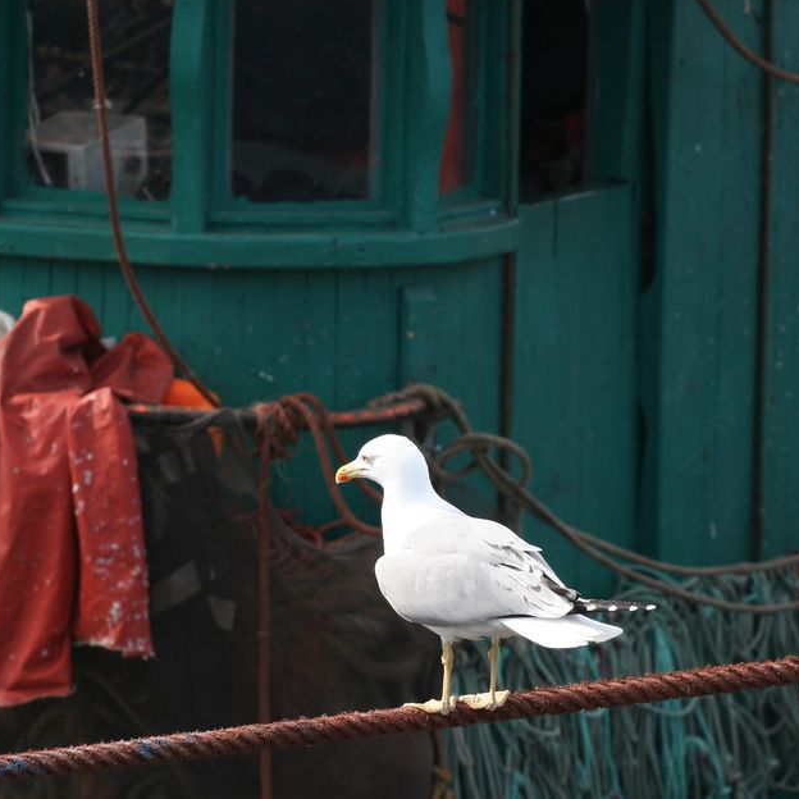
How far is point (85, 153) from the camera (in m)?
11.70
